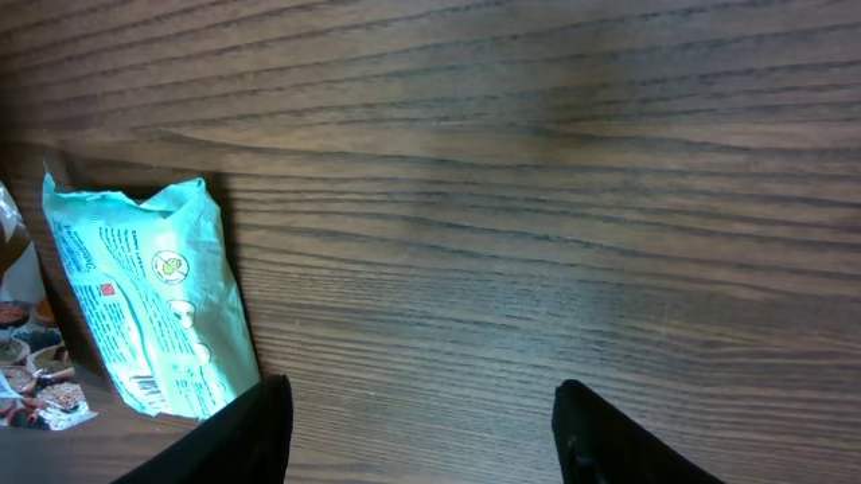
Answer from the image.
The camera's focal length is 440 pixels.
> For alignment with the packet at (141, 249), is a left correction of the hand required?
yes
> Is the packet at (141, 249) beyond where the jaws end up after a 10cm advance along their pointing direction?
no
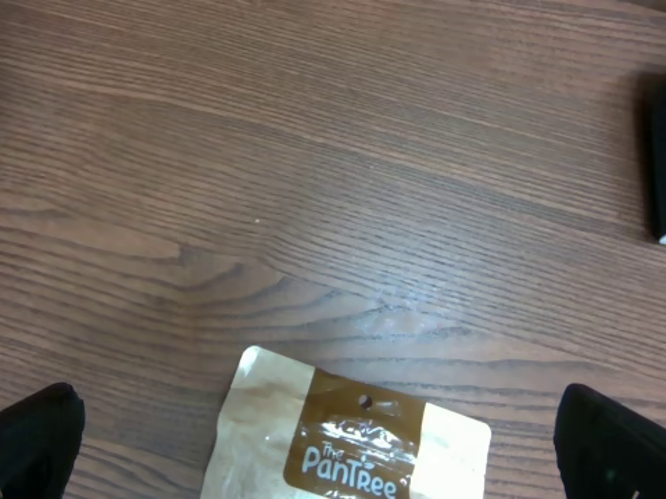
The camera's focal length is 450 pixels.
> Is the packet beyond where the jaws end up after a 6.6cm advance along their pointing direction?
yes
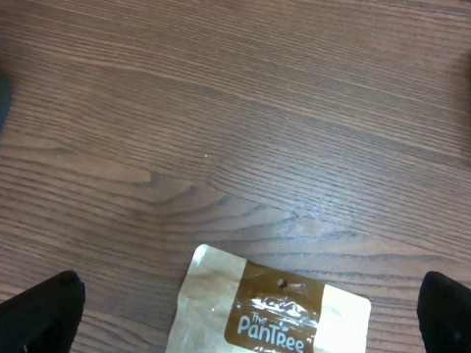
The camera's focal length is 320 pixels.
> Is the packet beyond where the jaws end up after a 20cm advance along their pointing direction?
no
